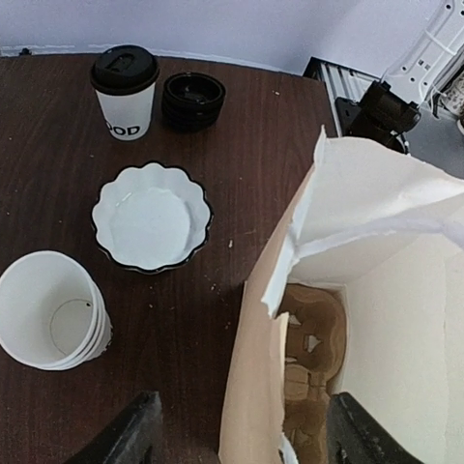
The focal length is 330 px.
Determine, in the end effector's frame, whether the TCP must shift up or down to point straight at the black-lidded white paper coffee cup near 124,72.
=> For pointing at the black-lidded white paper coffee cup near 124,72, the required vertical shift in the end effector's frame is up.
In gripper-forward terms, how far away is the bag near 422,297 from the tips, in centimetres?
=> That'd be 13.1 cm.
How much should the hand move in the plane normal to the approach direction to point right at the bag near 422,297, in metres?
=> Aligning the claw with the bag near 422,297 in the gripper frame takes 0.143 m right and 0.049 m down.
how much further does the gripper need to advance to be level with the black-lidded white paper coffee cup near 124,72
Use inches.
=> That'd be 12.5 in.
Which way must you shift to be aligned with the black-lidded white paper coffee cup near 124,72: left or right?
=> Confirmed: left.
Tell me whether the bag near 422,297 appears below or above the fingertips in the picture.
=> In the picture, the bag near 422,297 is above the fingertips.
